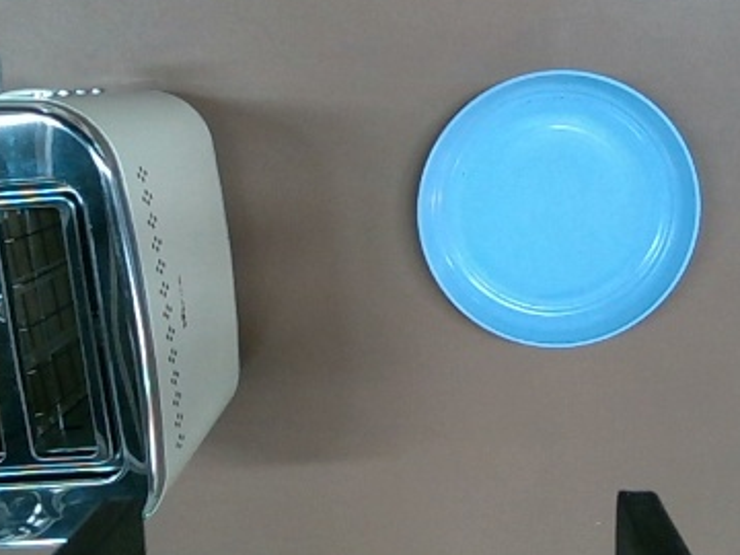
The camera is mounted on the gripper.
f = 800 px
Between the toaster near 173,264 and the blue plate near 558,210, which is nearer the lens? The closer one is the toaster.
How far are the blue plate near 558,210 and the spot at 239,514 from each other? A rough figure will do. About 35 cm.
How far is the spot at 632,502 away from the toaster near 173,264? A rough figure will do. Roughly 37 cm in a straight line.
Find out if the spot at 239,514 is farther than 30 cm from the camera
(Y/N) Y
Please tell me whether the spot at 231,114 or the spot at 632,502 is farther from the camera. Farther: the spot at 231,114
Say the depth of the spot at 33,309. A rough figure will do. Around 45 cm.
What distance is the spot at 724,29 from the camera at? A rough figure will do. Somewhere near 53 cm.
